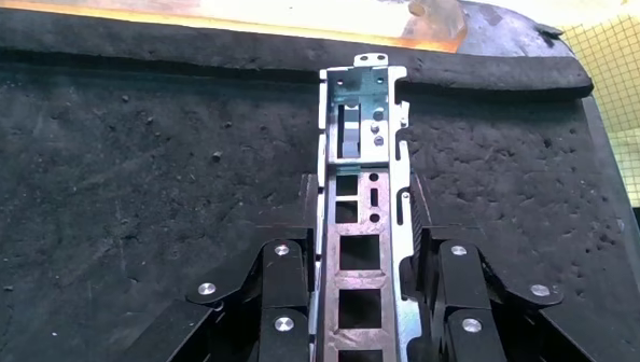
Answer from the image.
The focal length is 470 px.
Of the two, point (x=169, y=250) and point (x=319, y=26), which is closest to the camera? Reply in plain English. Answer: Closer: point (x=169, y=250)
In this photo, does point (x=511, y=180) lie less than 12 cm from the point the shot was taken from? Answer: No.
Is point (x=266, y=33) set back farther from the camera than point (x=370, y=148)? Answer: Yes.
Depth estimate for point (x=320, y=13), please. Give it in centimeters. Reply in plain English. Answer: About 22.9 cm from the camera.
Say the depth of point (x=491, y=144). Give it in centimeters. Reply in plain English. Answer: The depth is 21.2 cm.
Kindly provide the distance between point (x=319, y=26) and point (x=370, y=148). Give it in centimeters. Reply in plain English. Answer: Somewhere around 9.1 cm.
